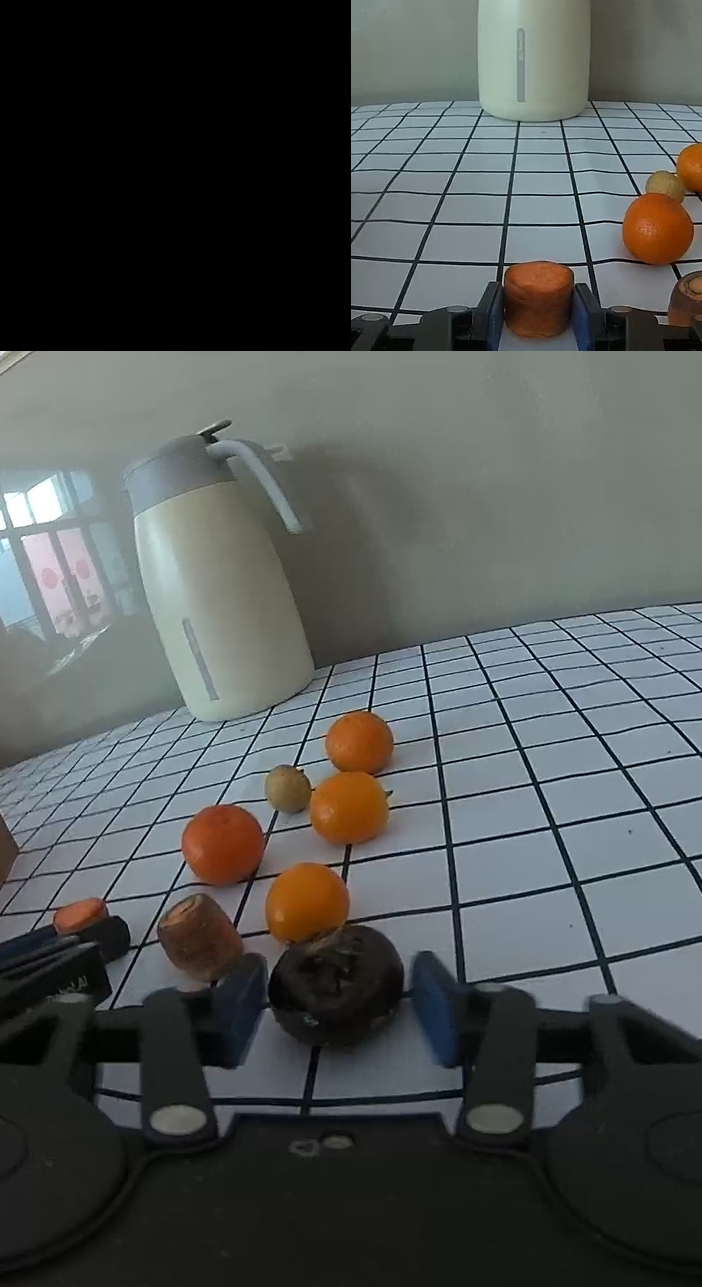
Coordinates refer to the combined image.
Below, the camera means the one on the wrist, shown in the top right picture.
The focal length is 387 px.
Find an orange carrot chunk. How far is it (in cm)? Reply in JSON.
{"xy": [537, 298], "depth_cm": 13.9}
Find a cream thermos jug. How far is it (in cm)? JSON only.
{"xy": [533, 14], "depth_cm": 37.2}
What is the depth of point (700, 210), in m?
0.256
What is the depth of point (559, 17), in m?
0.380
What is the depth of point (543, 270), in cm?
15.1
